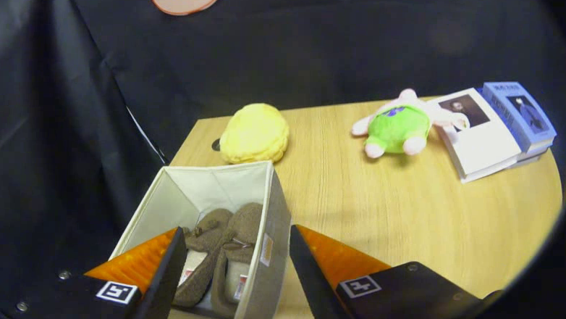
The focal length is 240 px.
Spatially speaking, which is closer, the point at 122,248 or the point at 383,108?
the point at 122,248

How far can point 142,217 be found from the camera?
291mm

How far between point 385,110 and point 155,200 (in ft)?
1.55

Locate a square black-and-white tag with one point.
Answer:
(116,293)

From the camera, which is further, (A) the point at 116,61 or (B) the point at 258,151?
(A) the point at 116,61

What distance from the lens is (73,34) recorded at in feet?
1.46

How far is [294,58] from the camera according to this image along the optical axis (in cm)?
63.1

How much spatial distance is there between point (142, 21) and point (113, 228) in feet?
2.90

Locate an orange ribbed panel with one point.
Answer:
(138, 261)

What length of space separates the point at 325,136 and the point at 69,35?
904mm

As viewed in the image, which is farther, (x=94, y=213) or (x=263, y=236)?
(x=94, y=213)

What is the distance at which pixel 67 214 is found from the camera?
1.703ft

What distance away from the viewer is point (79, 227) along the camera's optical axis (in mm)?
558

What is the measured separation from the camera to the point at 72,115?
0.53 metres

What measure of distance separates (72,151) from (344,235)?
0.81 meters

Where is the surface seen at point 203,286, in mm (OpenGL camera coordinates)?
(-117, -248, -328)

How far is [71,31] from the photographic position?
1.427ft

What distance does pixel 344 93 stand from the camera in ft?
2.29

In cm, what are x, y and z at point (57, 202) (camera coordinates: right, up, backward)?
(-68.8, -19.4, -48.5)
